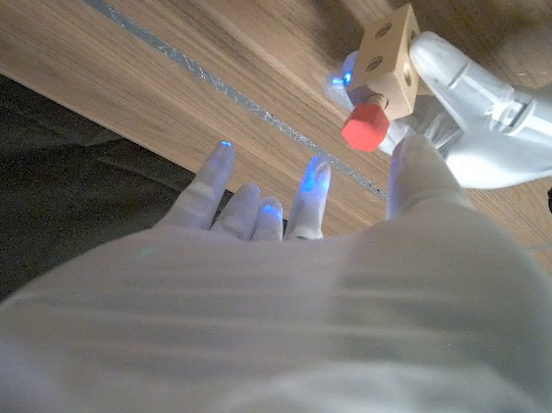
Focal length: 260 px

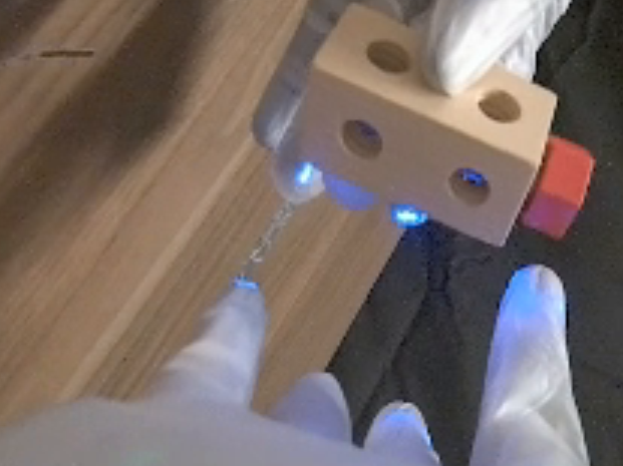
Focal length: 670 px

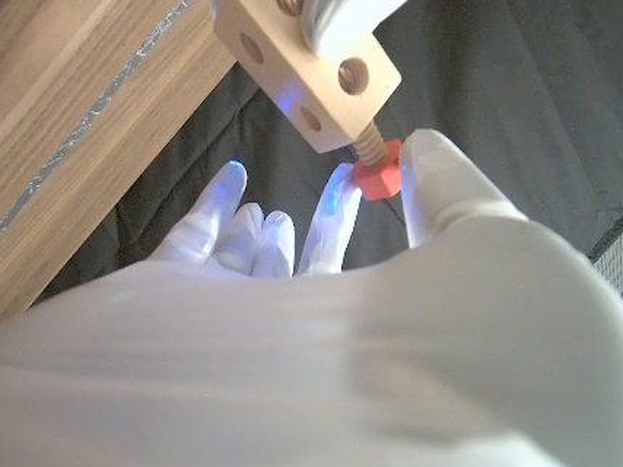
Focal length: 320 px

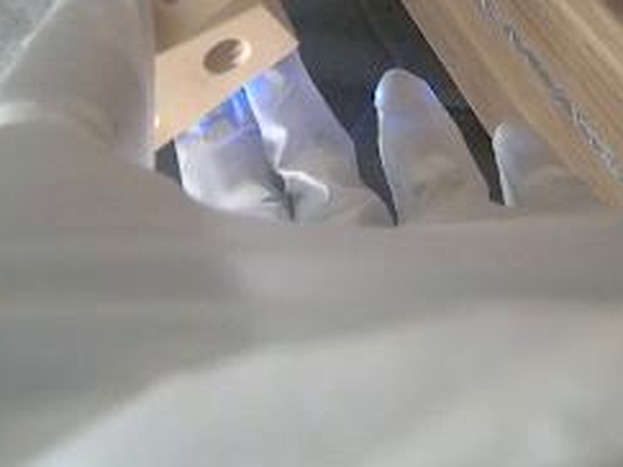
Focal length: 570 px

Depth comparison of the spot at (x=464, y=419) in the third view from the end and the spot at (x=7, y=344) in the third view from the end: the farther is the spot at (x=464, y=419) in the third view from the end.
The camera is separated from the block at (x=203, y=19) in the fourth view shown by 0.133m.
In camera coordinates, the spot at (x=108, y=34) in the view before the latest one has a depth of 0.238m.
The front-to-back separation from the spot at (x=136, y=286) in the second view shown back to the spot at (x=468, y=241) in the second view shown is 0.382m.
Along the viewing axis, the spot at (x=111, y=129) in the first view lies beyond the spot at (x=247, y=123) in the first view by 0.091m.
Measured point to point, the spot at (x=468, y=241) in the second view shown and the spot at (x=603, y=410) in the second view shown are 0.222m apart.
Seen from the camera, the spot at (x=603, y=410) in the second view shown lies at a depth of 0.620m.
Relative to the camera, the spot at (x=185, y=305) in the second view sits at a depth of 0.380m.
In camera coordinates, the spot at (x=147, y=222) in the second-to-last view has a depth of 0.545m.
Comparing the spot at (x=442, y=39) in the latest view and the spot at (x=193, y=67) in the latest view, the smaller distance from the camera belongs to the spot at (x=193, y=67) in the latest view.
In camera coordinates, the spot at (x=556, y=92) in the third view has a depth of 0.706m.
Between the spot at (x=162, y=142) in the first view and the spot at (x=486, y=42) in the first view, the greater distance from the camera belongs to the spot at (x=162, y=142) in the first view.
